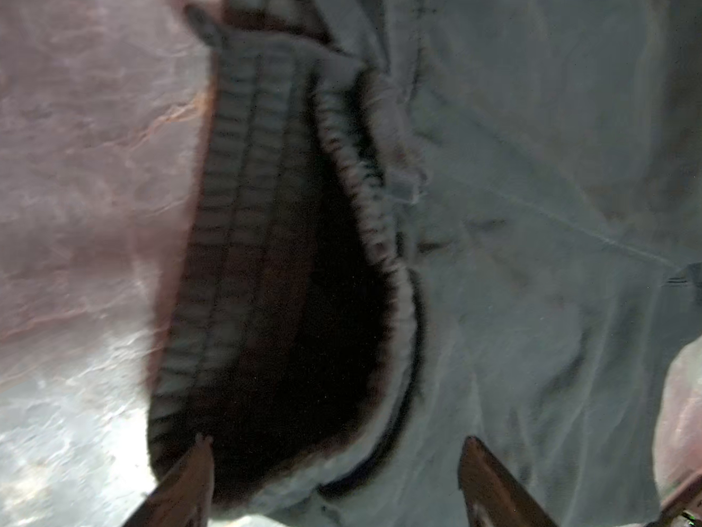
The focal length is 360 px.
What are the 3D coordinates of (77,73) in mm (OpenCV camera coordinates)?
(-92, -59, 114)

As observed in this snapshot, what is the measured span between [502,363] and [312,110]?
160 mm

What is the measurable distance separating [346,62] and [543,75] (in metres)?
0.12

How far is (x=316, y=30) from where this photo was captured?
0.14 m

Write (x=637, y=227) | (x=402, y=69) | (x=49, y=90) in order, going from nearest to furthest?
(x=49, y=90) < (x=402, y=69) < (x=637, y=227)

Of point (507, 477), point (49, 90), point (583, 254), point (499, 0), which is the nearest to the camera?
point (507, 477)

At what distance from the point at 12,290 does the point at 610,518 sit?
449 mm

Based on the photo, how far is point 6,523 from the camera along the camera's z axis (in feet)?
0.39

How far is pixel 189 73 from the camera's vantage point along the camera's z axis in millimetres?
131

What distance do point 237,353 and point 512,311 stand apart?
0.14 metres

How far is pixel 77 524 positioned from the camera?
0.426 feet

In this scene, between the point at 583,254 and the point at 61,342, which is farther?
the point at 583,254

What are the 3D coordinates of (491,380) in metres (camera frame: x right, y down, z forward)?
(0.077, 0.060, 0.201)

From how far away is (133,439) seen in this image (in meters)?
0.14

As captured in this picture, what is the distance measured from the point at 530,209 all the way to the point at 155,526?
0.663ft

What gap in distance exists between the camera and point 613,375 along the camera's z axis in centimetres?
28.8

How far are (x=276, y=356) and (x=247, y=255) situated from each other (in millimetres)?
42

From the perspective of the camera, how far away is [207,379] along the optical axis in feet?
0.46

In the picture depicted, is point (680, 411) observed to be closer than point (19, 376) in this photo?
No

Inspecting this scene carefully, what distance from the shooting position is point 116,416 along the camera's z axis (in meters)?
0.13

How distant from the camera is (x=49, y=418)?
0.12 metres

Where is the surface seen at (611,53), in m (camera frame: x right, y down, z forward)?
(0.165, -0.125, 0.231)
